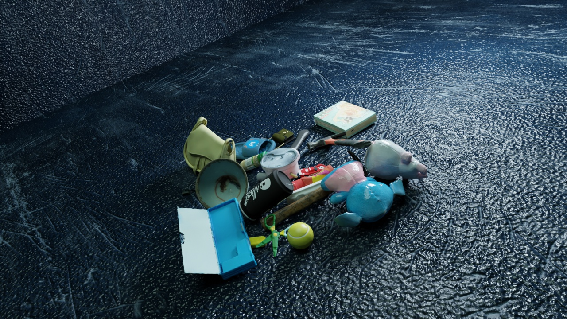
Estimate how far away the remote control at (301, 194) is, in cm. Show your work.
Edges: (286, 200), (320, 181)
True size across the line of sight ≈ 11.1 cm
Size in pixels = sqrt((320 - 286)^2 + (200 - 181)^2) = 39 px
Focal length ≈ 410 px
Distance = focal length * true size / size in pixels = 410 * 11.1 / 39 = 116.7 cm
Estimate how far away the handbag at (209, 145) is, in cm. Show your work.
Edges: (200, 117), (200, 171)
True size across the line of sight ≈ 18.7 cm
Size in pixels = 171 - 117 = 54 px
Distance = focal length * true size / size in pixels = 410 * 18.7 / 54 = 142.0 cm
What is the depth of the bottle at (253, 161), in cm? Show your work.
Edges: (240, 164), (267, 152)
True size across the line of sight ≈ 10.0 cm
Size in pixels = sqrt((267 - 240)^2 + (164 - 152)^2) = 30 px
Distance = focal length * true size / size in pixels = 410 * 10.0 / 30 = 136.7 cm
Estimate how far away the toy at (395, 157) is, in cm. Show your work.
Edges: (365, 154), (427, 169)
True size across the line of sight ≈ 17.6 cm
Size in pixels = sqrt((427 - 365)^2 + (169 - 154)^2) = 64 px
Distance = focal length * true size / size in pixels = 410 * 17.6 / 64 = 112.8 cm
